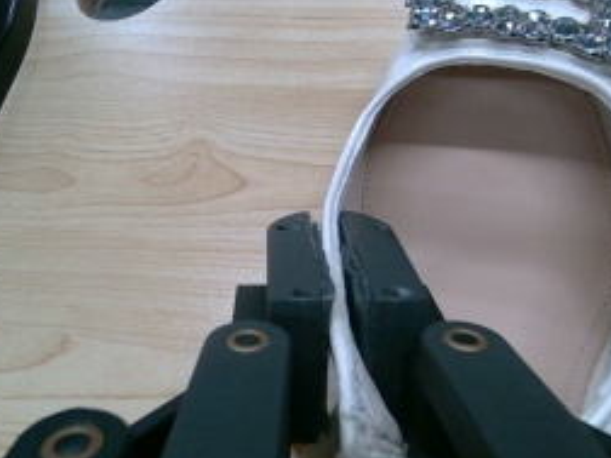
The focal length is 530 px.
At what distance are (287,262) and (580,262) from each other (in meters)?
0.094

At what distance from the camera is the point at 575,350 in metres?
0.139

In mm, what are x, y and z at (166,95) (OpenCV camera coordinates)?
(-54, -52, 202)

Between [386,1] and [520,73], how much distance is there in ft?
0.202

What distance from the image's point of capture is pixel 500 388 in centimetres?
6.5

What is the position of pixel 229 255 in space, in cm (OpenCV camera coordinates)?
(-2.5, 0.9, 16.8)

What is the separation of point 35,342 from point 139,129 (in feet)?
0.277

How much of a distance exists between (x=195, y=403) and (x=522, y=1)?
0.471 ft

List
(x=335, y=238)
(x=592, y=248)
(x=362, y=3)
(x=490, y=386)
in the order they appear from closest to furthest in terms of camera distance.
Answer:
(x=490, y=386), (x=335, y=238), (x=592, y=248), (x=362, y=3)

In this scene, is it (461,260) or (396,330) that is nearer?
(396,330)

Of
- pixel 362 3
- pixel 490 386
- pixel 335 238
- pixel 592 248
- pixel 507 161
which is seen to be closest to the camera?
pixel 490 386

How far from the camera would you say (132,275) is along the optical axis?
171 mm

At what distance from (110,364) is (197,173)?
0.229ft

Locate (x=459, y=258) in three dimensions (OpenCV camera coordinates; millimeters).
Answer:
(44, 8, 154)

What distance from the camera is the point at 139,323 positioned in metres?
0.163

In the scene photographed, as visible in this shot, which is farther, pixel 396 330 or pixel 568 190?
pixel 568 190

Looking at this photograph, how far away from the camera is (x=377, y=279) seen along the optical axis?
87 millimetres

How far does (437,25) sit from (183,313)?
0.369 feet

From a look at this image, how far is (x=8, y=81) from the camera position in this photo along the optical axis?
0.218 meters

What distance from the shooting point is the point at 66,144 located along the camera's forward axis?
0.200 metres

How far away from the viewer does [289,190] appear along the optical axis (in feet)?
0.573

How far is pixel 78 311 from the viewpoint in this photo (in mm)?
168

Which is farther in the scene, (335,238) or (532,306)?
(532,306)
